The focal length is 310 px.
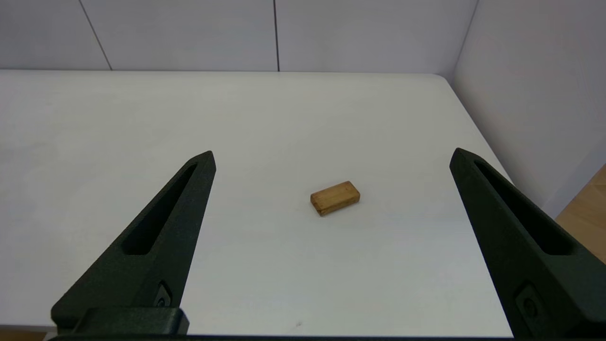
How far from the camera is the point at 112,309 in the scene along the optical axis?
2.44 inches

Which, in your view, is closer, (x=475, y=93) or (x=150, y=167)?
(x=150, y=167)

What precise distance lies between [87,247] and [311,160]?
31.8cm

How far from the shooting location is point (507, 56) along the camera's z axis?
19.86 inches

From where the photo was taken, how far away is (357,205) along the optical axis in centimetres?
41.2

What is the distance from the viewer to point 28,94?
66.8 centimetres

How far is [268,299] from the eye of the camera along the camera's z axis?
31.4 centimetres

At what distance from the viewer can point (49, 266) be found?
1.132ft

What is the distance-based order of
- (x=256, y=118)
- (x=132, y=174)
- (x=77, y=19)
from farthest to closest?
(x=77, y=19), (x=256, y=118), (x=132, y=174)

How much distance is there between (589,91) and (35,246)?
2.223 ft

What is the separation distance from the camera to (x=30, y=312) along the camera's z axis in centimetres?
30.6

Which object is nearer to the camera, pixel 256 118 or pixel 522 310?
pixel 522 310

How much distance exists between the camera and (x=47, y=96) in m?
0.660

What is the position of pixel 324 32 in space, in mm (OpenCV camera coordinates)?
(44, -299, 650)

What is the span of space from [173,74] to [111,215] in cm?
45.1

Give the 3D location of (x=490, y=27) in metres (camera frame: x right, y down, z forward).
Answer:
(0.341, -0.264, 0.553)

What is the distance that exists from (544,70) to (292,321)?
465mm

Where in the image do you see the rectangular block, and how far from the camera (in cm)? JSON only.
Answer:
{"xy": [335, 197], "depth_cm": 40.0}
